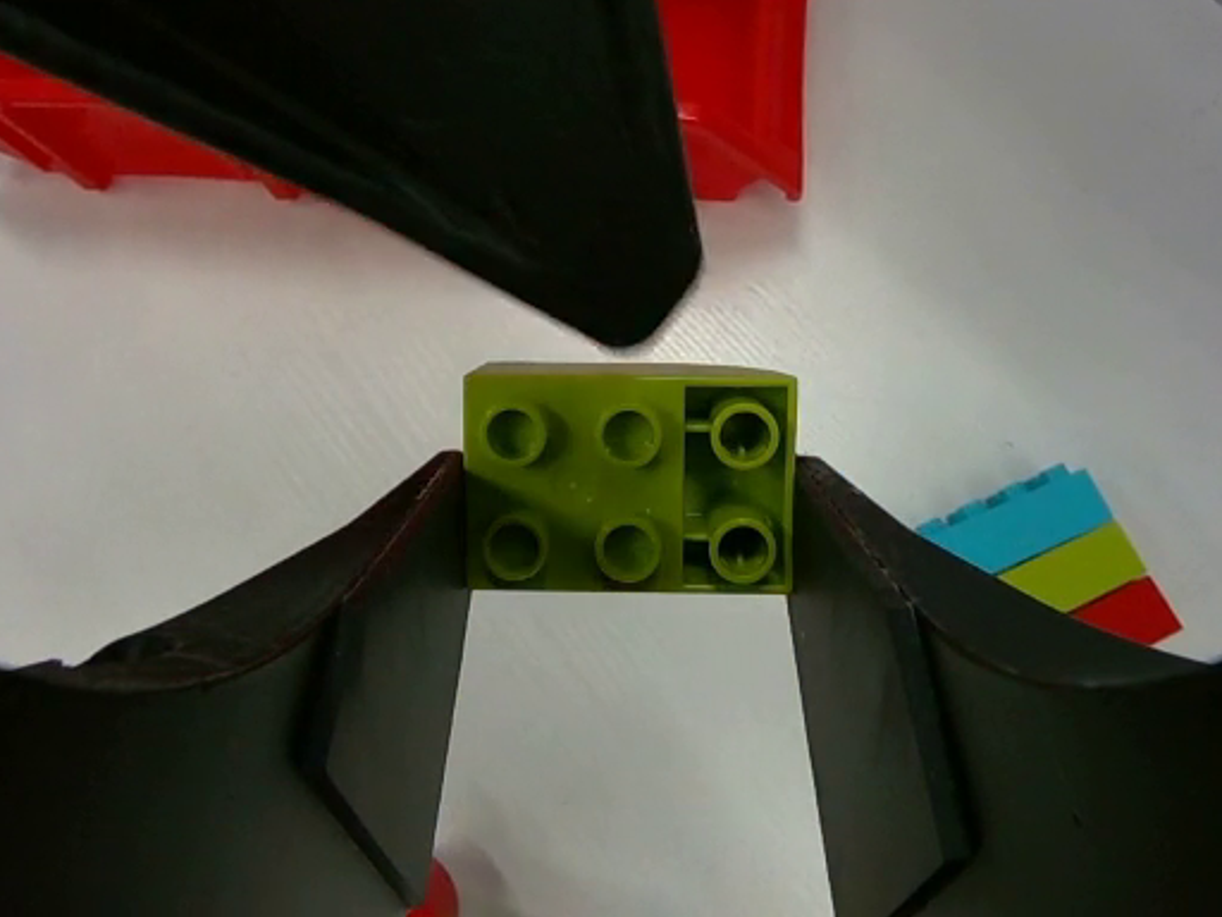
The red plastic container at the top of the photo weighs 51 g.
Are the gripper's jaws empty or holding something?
Holding something

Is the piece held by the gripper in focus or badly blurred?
Mostly in focus, slightly soft

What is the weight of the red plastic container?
51 g

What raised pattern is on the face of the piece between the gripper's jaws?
It has round, hollow studs arranged in two rows of three.

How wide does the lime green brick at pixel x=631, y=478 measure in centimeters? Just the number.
3.1

